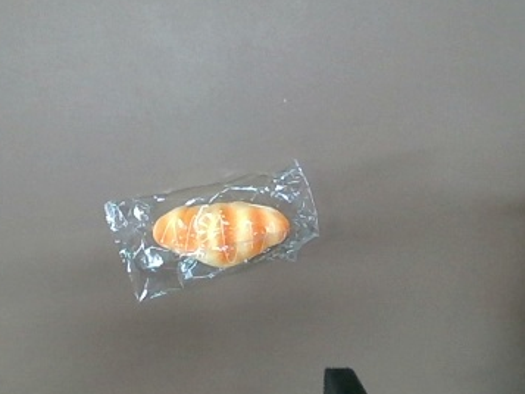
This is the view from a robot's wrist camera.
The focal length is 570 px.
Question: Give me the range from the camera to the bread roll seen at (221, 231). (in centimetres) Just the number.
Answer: 55.1

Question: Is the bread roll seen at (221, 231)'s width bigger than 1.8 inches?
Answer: Yes

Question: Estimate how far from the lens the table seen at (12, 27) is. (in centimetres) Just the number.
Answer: 55.9

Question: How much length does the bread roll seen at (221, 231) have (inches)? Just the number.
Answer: 5.1

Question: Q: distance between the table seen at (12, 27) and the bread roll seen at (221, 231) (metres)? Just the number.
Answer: 0.286

